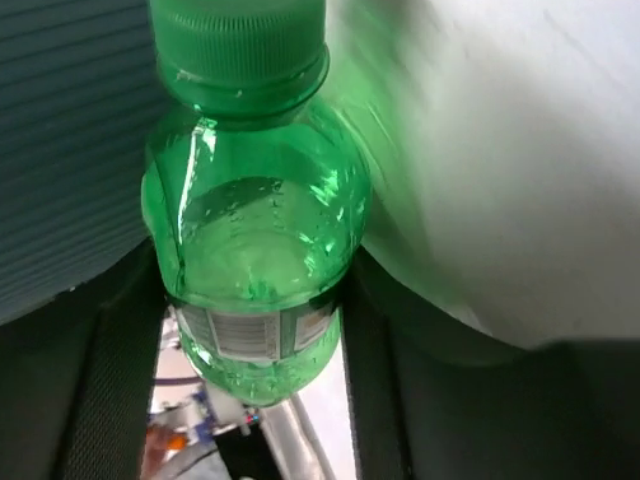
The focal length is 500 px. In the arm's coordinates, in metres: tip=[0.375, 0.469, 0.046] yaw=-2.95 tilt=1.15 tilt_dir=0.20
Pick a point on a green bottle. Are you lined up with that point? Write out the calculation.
Green bottle: pixel (255, 192)
Spot straight below the gripper: (337, 208)
Offset right in the image: about 0.017 m (measured in the arm's xy plane; from this camera angle, the point appears left of the landing spot)
Offset up in the image: about 0.047 m
Image right, in the arm's axes = (cos(yaw), sin(yaw)) = (cos(-2.95), sin(-2.95)) = (-0.982, -0.190)
Image up, in the arm's axes = (-sin(yaw), cos(yaw)) = (0.190, -0.982)
Move = offset right * image right + offset up * image up = 0.017 * (-0.982, -0.190) + 0.047 * (0.190, -0.982) = (-0.008, -0.049) m
Target = tip + move = (0.375, 0.469) + (-0.008, -0.049) = (0.367, 0.420) m
Length of the move = sqrt((-0.008)^2 + (-0.049)^2) = 0.050 m
Lined up (within 0.02 m)? 0.050 >= 0.02, so no
